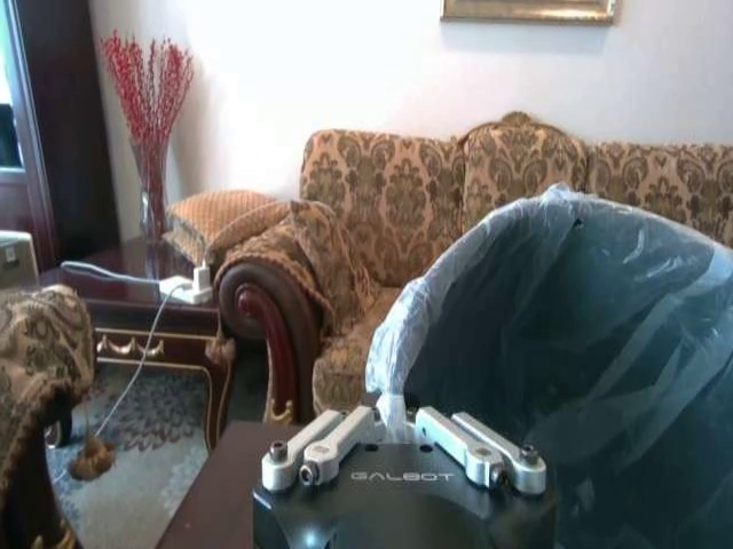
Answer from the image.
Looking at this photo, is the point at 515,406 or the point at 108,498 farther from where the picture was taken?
point at 108,498
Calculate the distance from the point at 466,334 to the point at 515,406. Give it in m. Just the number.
0.08
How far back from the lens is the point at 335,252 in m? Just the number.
1.31
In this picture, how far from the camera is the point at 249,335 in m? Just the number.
1.23
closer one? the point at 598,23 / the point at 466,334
point at 466,334
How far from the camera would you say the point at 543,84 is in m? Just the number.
1.84
